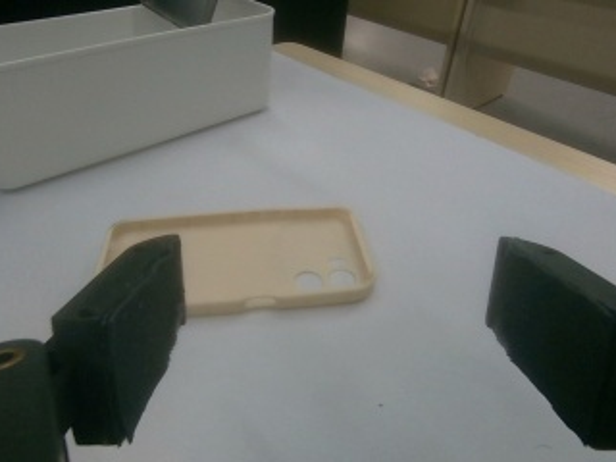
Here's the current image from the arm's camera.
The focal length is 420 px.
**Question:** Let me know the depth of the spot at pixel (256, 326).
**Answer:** Around 23.2cm.

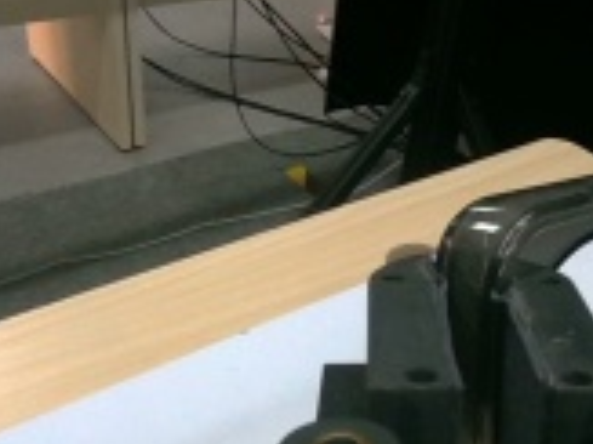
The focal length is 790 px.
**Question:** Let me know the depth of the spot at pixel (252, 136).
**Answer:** Around 195.7cm.

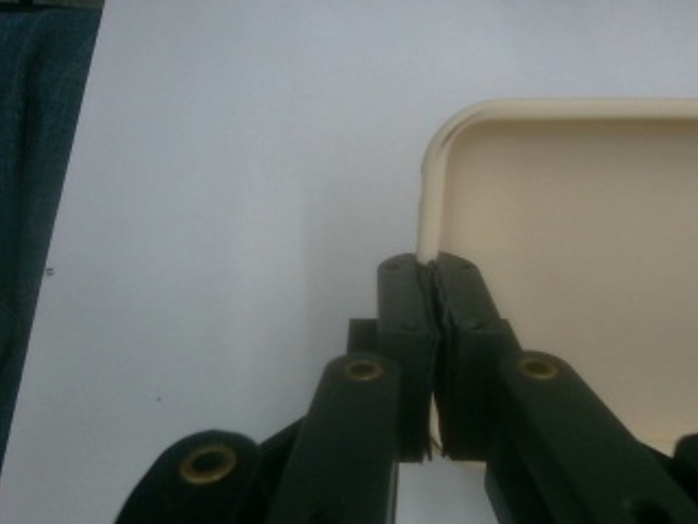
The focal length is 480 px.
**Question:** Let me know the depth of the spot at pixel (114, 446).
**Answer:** Around 14.8cm.

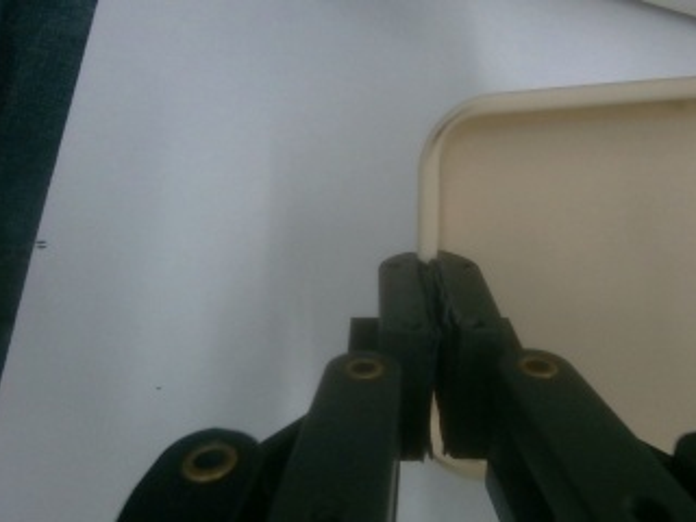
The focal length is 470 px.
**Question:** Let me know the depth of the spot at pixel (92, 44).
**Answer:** Around 18.2cm.

